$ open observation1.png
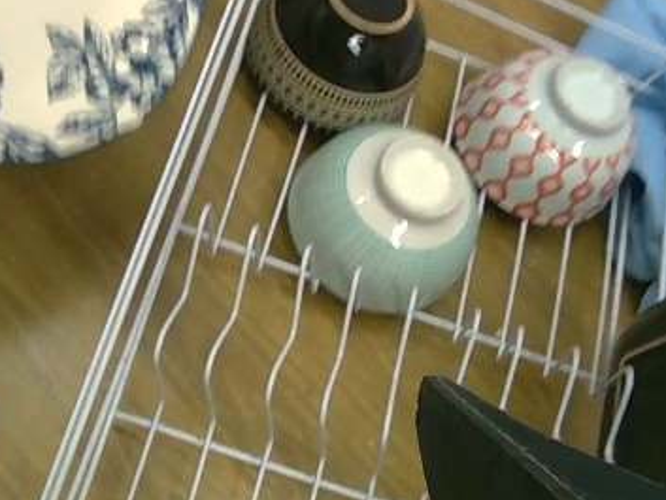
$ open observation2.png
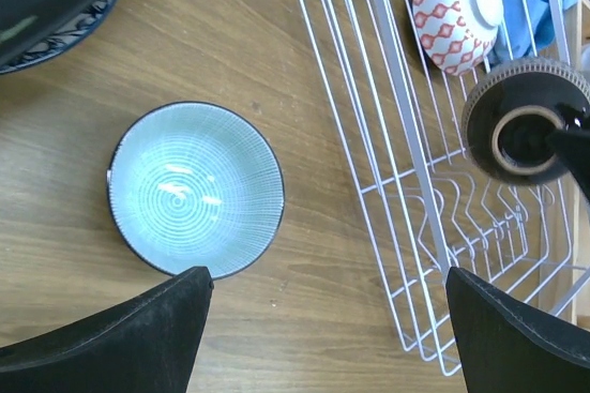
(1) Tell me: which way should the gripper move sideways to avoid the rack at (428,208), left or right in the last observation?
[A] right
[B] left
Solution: [B] left
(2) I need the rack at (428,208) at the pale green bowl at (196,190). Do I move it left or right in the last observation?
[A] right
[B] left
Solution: [B] left
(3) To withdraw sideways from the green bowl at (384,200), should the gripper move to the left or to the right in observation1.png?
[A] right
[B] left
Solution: [B] left
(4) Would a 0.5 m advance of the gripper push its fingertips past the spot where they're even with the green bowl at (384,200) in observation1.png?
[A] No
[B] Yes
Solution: [B] Yes
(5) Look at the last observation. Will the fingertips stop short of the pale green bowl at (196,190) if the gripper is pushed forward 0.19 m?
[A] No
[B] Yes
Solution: [A] No
